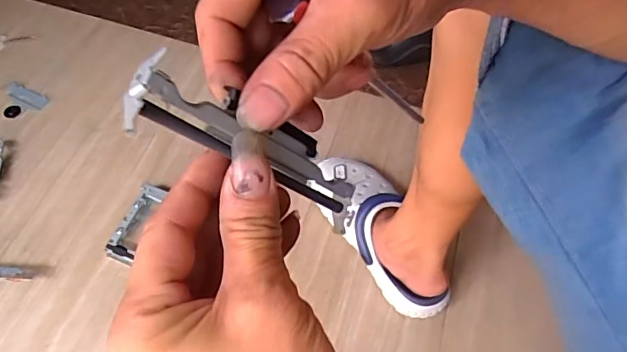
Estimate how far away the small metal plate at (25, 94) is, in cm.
94.7
